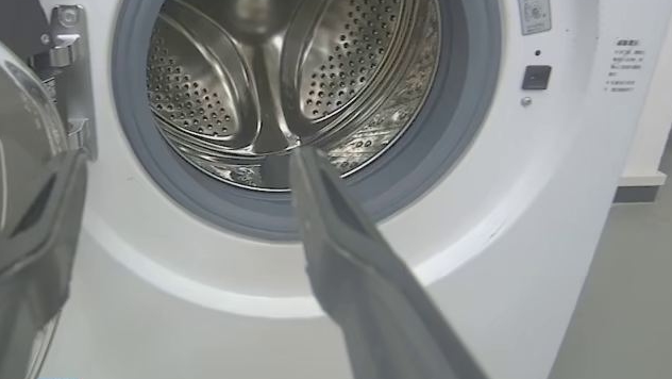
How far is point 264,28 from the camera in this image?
80.3 cm

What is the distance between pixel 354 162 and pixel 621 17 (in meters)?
0.26

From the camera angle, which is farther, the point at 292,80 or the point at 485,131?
the point at 292,80

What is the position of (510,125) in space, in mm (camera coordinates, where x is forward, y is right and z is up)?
(535, 157, 62)

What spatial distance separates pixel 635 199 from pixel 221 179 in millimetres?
1166

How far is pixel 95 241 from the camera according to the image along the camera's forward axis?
1.533 feet

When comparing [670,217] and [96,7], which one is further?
[670,217]

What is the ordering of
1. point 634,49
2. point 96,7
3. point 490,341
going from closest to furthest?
point 96,7 < point 634,49 < point 490,341

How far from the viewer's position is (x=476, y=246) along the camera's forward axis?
0.57 m

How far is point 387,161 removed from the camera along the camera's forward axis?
1.853ft

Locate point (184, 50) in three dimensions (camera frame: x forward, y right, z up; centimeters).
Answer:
(77.2, -23.2, 21.6)

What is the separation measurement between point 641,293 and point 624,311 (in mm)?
81

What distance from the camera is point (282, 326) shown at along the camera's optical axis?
56.7 cm

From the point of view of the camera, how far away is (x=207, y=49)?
2.574 feet

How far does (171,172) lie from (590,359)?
2.423 feet

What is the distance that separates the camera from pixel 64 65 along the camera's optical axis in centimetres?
37.1

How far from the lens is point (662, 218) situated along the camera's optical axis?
4.406ft

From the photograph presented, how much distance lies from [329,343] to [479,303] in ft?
0.53

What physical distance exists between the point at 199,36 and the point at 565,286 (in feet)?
1.87

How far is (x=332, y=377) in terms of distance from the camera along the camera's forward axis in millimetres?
619

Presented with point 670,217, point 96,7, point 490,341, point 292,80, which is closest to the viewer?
point 96,7

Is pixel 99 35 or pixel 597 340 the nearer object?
pixel 99 35

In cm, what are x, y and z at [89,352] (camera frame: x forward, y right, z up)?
(53.0, -26.0, -17.8)
